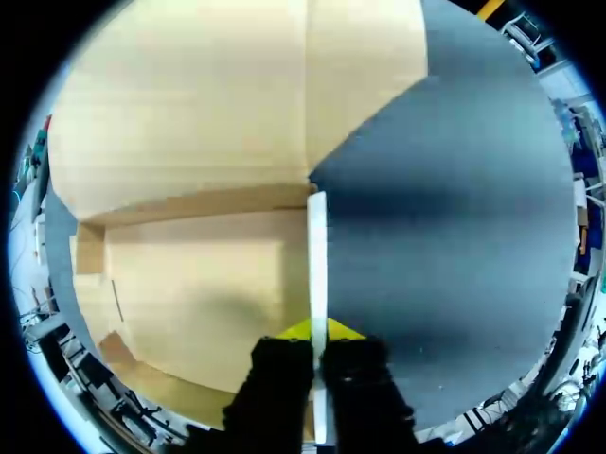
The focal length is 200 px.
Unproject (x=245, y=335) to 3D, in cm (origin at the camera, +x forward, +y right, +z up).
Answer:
(10.8, -4.4, -5.8)

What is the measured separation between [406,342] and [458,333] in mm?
49

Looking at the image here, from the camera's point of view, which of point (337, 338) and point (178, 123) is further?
point (178, 123)

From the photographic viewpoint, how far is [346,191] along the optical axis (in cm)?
10.2

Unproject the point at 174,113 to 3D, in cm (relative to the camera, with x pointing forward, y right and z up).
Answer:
(9.6, -10.6, 9.6)

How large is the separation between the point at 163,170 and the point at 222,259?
0.253ft

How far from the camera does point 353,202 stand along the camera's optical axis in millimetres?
103

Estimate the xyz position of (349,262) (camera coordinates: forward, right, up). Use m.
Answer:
(0.106, 0.018, -0.011)

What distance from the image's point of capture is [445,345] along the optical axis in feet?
0.37

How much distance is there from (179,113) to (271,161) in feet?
0.30

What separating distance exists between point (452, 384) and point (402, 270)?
5.64 inches

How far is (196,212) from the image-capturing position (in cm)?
9.9

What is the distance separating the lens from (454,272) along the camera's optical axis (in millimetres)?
107

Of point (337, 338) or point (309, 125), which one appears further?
point (309, 125)

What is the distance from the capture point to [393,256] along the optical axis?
106 millimetres

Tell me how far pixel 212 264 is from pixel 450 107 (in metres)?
0.20

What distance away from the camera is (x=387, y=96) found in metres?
0.10

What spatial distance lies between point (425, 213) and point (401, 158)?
0.115ft

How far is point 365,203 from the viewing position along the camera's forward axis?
0.337ft

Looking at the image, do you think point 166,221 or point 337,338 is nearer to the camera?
point 337,338

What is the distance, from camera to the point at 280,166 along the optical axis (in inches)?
3.90
